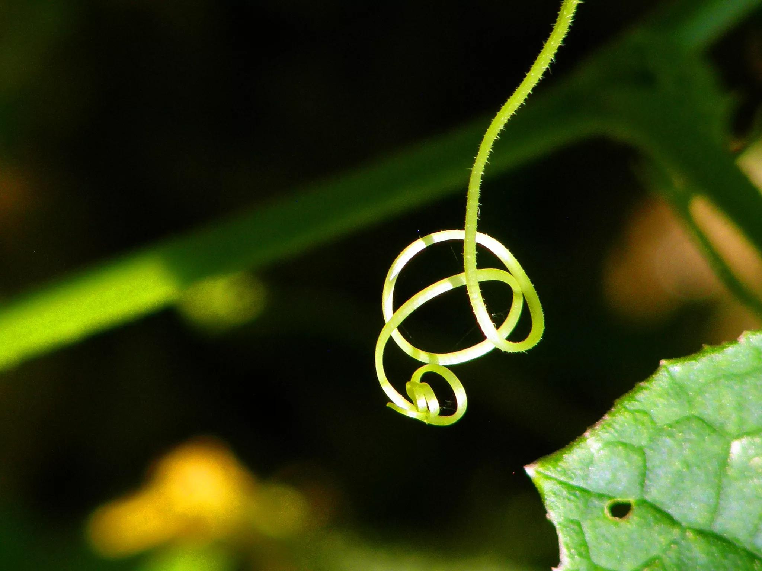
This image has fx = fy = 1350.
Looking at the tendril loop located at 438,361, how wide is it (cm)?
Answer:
about 1.9 cm
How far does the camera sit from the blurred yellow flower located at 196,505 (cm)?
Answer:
about 24.5 cm
